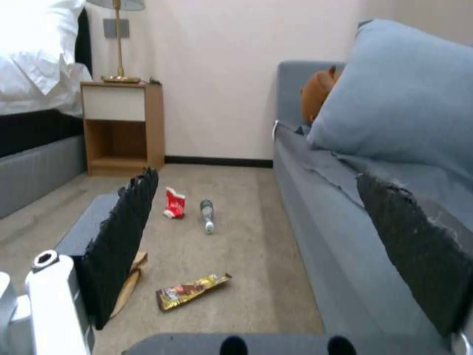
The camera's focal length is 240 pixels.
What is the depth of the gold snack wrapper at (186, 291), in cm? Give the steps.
Physical span ≈ 21.3 cm
Opposite edges: (157, 301), (231, 277)
Apparent span = √((231 - 157)² + (301 - 277)²) = 78 px
Depth = focal length · physical span / apparent span = 240 · 21.3 / 78 = 65.5 cm
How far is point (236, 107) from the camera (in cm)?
175.9
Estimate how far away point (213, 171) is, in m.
1.70
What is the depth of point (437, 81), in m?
0.62
